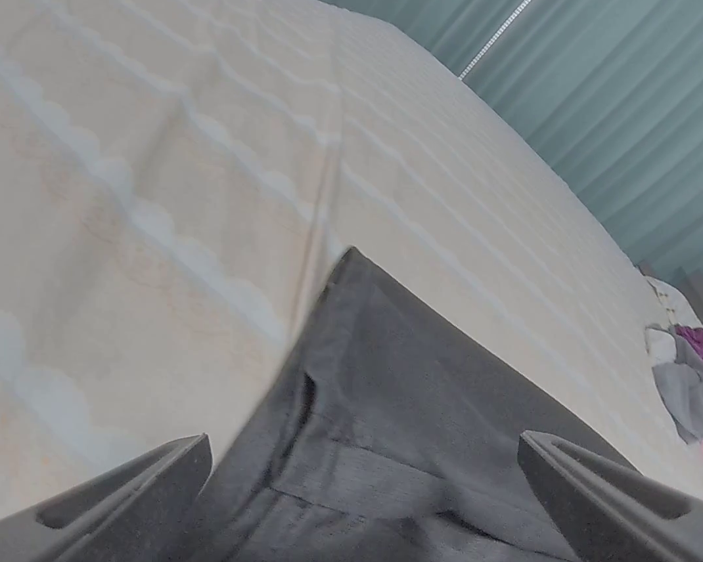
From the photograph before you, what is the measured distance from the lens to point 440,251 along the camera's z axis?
10.05 inches

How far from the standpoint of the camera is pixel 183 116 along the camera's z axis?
179 mm

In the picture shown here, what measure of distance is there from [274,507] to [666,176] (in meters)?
1.910

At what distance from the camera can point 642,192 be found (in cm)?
125.9

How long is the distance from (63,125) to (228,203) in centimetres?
9.5

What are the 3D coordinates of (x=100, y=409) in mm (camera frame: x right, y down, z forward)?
(-78, 40, 89)

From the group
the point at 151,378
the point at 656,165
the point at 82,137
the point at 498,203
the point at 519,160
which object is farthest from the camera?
the point at 656,165

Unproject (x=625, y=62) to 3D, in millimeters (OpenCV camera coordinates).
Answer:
(1135, -917, 1008)

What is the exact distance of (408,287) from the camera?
20.8 cm

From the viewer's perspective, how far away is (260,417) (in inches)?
4.56

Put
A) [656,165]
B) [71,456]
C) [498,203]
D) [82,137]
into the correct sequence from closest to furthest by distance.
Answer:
[71,456]
[82,137]
[498,203]
[656,165]

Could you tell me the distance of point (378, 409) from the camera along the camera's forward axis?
0.459ft

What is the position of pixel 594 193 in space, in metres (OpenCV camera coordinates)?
(1.145, -0.413, 1.356)

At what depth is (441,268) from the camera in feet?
0.792

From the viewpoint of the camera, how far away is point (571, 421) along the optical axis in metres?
0.218

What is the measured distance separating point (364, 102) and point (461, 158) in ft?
0.508

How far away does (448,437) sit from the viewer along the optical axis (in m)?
0.152

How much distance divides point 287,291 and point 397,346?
6.0 centimetres

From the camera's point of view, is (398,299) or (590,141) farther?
(590,141)

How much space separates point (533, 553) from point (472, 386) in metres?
0.100

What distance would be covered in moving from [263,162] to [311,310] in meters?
0.100

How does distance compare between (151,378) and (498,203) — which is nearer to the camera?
(151,378)
